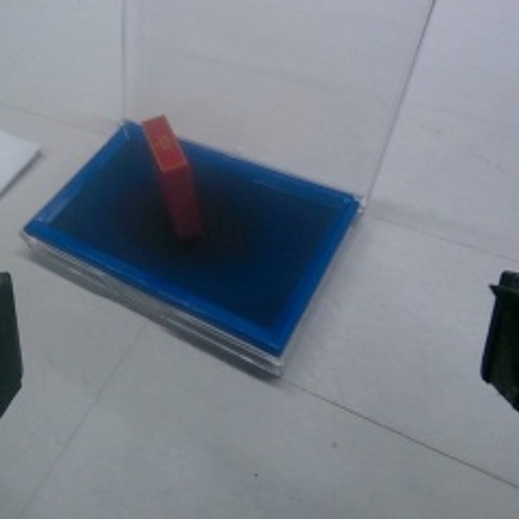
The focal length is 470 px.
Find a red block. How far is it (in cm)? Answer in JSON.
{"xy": [174, 169], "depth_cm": 17.2}
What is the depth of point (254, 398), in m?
0.179
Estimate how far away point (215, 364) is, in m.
0.188
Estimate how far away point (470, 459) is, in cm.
15.9
